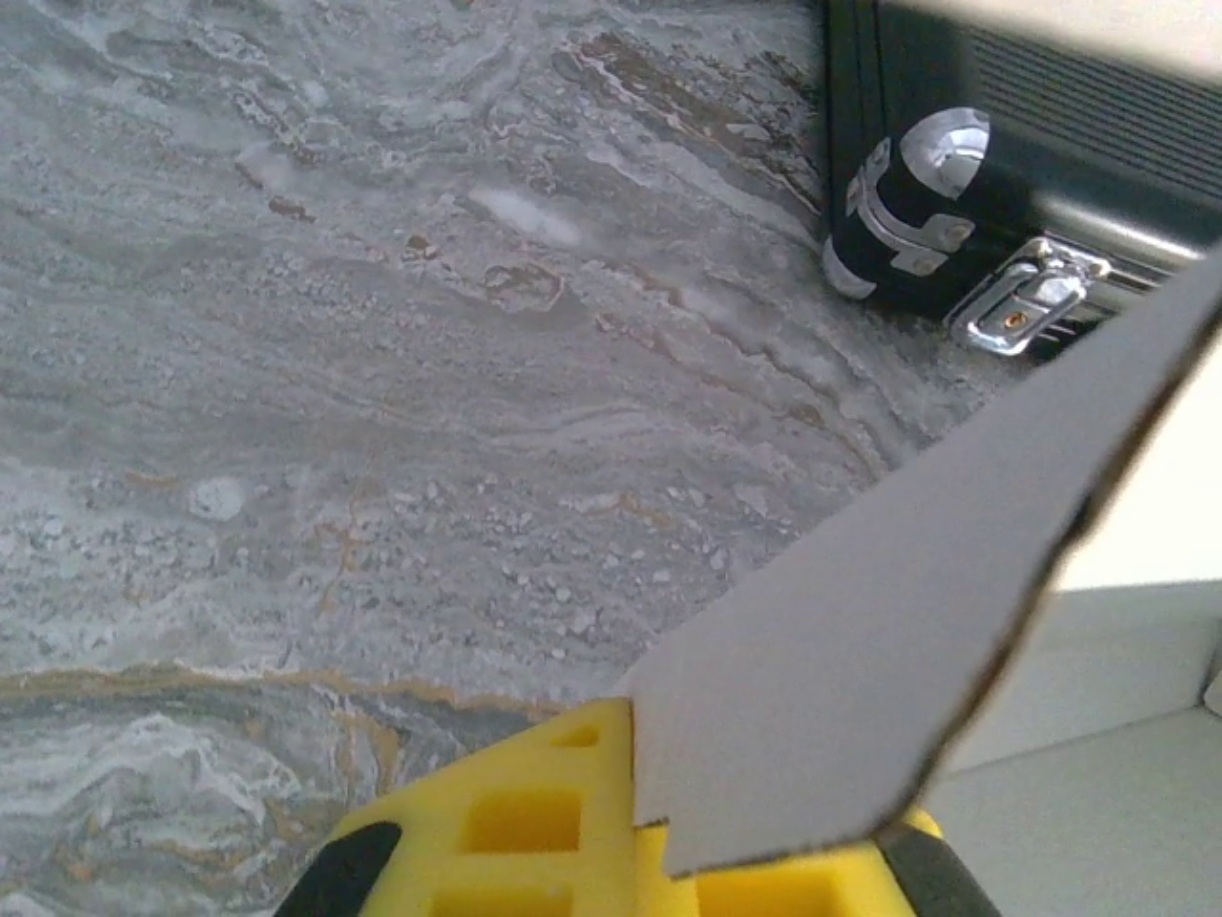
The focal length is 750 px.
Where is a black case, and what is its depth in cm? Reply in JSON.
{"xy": [1020, 186], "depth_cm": 18.8}
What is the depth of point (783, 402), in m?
0.214
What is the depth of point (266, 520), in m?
0.159
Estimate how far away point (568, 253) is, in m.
0.216
